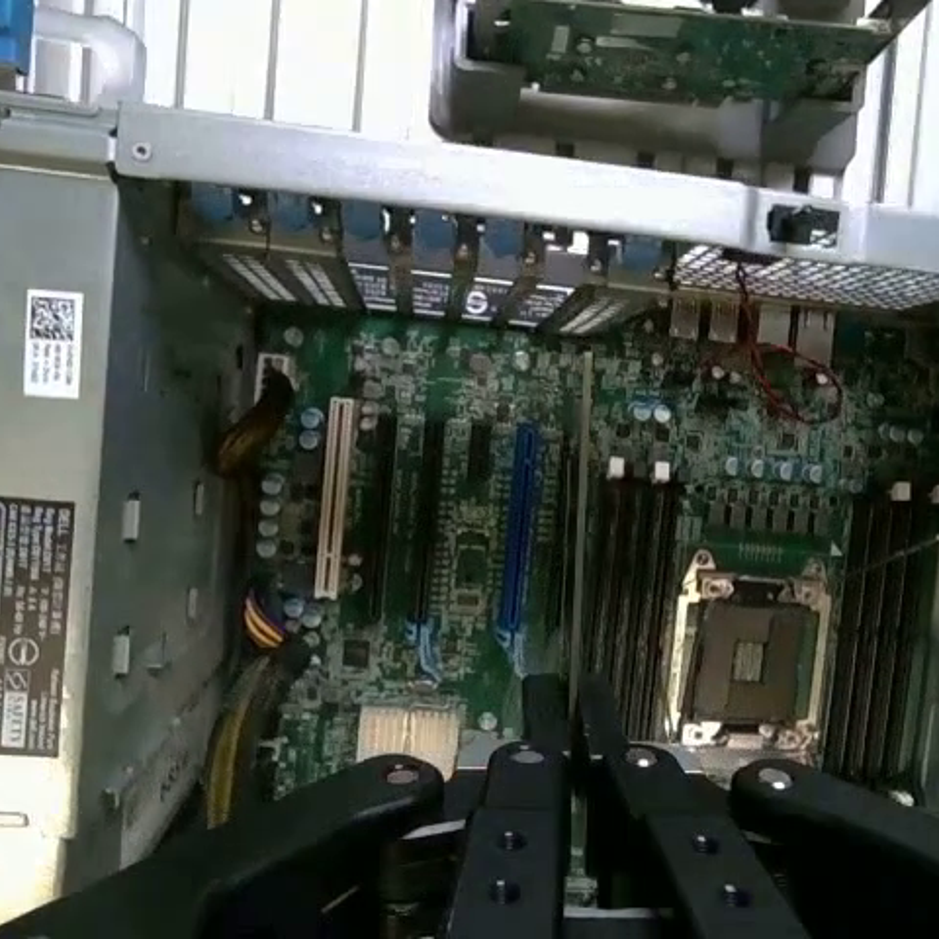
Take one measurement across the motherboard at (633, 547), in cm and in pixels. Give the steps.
True span ≈ 27.9 cm
Opposite edges: (250, 551), (847, 546)
Span in the image = sqrt((847 - 250)^2 + (551 - 546)^2) = 597 px
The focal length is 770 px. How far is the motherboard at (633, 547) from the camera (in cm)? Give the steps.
Distance from the camera = focal length * true span / span in the image = 770 * 27.9 / 597 = 36.0 cm
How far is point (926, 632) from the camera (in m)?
0.379
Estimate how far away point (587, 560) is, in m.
0.354
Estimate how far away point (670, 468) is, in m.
0.355
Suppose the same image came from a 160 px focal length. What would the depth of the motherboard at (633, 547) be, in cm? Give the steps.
Distance from the camera = focal length * true span / span in the image = 160 * 27.9 / 597 = 7.5 cm
